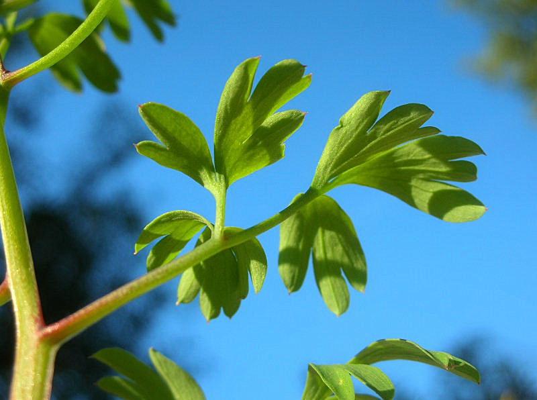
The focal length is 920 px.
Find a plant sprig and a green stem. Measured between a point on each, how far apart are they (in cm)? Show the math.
Plant sprig: at (340, 164), depth: about 12.9 cm
Green stem: at (162, 276), depth: about 11.4 cm
Gap in the image plane: about 2.7 cm
Depth gap = 12.9 - 11.4 = 1.5 cm
Straight-line distance = sqrt(gap in the image plane^2 + depth gap^2) = sqrt(2.7^2 + 1.5^2) = 3.1 cm
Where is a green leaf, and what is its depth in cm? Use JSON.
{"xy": [400, 162], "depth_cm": 13.5}
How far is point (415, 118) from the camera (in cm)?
12.1
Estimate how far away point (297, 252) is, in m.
0.144
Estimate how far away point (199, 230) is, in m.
0.134
